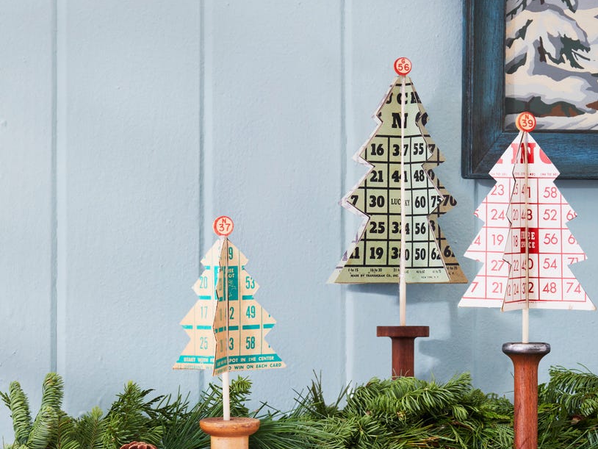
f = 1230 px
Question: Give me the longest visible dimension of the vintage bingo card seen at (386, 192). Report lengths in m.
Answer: 0.23 m

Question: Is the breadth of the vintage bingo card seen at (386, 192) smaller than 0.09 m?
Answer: Nope

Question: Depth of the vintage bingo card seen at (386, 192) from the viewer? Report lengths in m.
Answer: 1.39 m

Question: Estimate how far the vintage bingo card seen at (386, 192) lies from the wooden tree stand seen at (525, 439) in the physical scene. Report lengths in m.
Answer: 0.37 m

